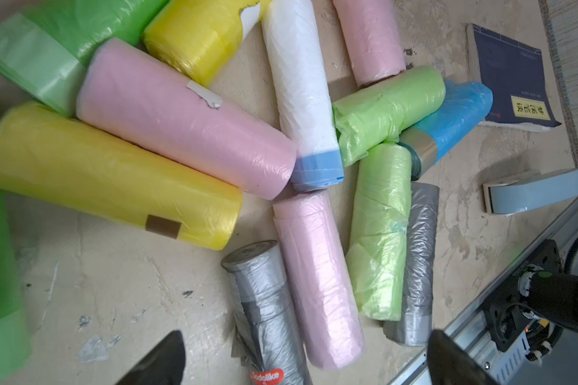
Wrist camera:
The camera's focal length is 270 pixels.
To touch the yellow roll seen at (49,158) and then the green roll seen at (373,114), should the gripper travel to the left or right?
Right
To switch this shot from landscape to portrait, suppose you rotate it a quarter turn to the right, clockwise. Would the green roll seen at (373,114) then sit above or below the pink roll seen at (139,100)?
Below
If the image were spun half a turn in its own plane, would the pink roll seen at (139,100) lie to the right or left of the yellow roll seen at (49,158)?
Left
